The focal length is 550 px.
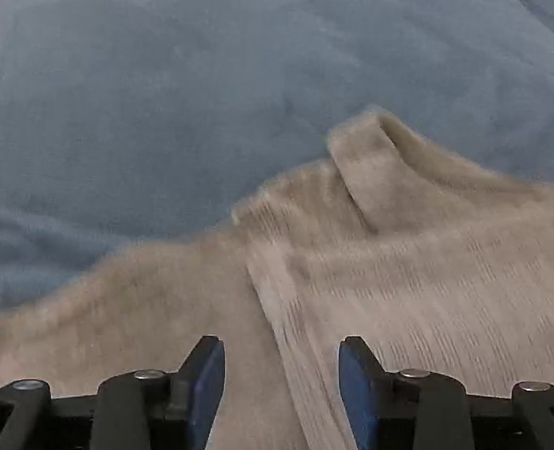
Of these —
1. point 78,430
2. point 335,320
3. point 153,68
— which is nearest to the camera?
point 78,430

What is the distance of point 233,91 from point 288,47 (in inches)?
2.61

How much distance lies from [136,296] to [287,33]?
25.4 centimetres

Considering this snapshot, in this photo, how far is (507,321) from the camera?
23.2cm

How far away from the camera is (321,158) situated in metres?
0.308

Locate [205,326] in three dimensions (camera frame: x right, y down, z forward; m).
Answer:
(-0.028, 0.040, 0.216)

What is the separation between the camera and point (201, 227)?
270 mm

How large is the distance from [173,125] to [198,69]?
2.36 inches

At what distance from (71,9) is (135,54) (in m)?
0.090

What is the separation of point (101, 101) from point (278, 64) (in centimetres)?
12.1

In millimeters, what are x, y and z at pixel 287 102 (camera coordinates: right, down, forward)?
(6, -75, 338)

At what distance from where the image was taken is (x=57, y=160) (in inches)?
11.08

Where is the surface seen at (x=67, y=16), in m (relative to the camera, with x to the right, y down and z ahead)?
(-0.162, -0.160, 0.385)

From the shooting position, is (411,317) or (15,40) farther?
(15,40)

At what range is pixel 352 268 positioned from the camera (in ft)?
0.854

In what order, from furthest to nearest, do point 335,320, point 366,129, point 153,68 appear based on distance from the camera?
point 153,68
point 366,129
point 335,320

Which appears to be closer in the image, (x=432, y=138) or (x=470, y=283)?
(x=470, y=283)

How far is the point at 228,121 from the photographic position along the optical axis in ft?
1.063

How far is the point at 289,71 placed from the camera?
1.182 ft

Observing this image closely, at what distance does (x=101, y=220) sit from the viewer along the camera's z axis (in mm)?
259

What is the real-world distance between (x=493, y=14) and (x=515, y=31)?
0.030 meters

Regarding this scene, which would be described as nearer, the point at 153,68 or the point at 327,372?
the point at 327,372

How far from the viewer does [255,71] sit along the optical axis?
1.179 ft
